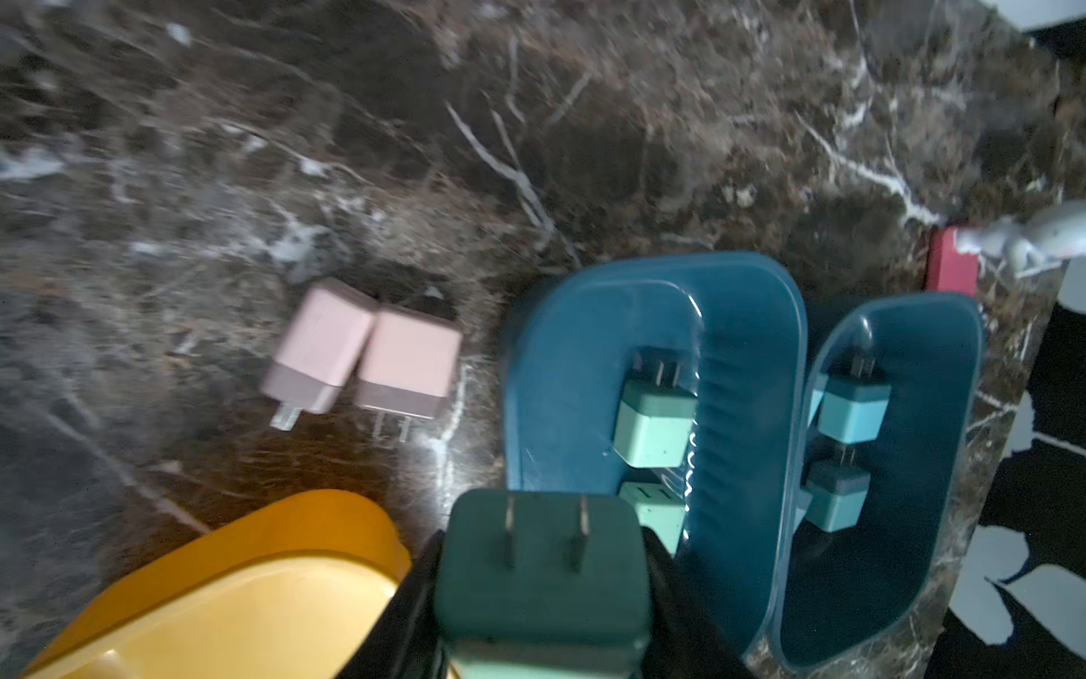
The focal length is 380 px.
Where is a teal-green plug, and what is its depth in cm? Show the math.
Pixel: (541, 592)
Edge pixels: (436, 584), (648, 584)
Size in the image = 648 - 436 = 212 px
Actual size ≈ 3.9 cm
Depth = focal length * actual size / size in the image = 380 * 3.9 / 212 = 7.0 cm
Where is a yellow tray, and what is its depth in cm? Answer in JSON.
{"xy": [266, 600], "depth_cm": 19.8}
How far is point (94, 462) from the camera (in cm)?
16.7
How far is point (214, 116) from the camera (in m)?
0.157
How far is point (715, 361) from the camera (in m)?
0.244
